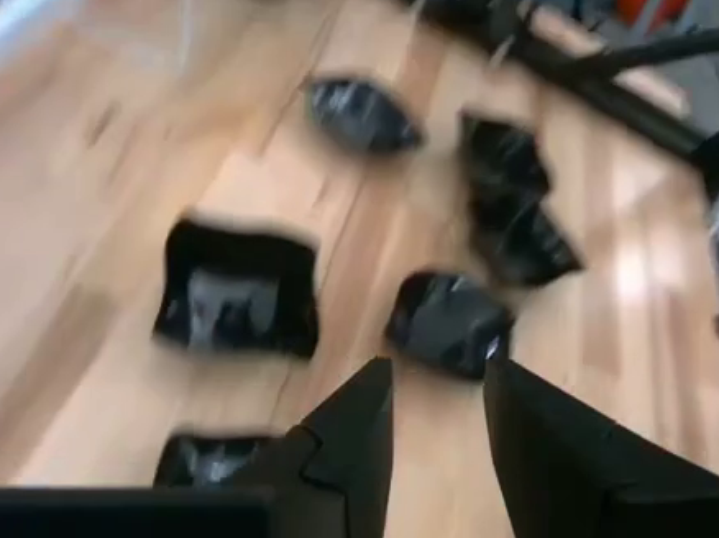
**Question:** Which way should the end effector shift to line up with the small black dish at (450,322), left or right?
**Answer:** Right.

**Question:** With 42cm more along my pointing direction, would I still be short of the small black dish at (450,322)? Reply YES or NO.
**Answer:** NO.

